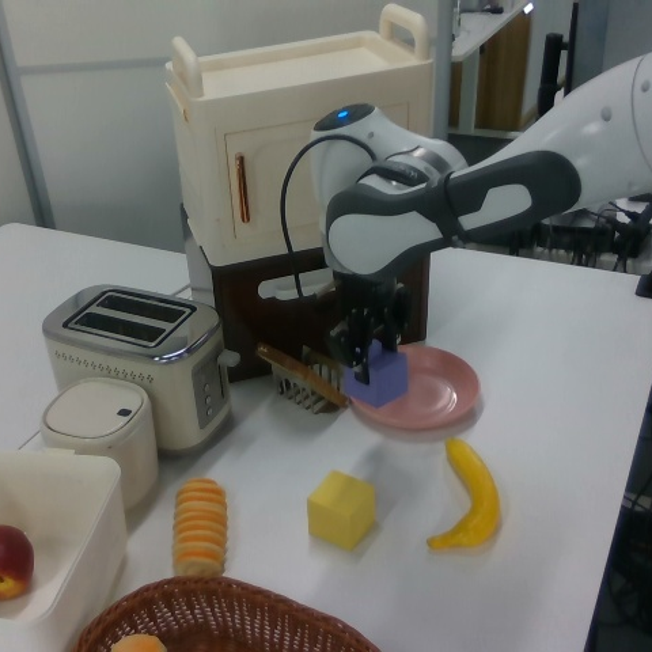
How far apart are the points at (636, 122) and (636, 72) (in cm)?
4.2
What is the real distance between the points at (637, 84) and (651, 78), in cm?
1.1
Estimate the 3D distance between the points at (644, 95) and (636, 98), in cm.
0.6
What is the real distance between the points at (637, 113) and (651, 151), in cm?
3.1
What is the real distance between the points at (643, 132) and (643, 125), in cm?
0.5
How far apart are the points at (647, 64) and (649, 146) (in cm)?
6.5
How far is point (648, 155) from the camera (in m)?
0.65
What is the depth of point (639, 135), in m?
0.64
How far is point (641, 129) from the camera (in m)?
0.64
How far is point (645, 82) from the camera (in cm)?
63.8
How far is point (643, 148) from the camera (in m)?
0.65
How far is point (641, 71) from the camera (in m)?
0.65
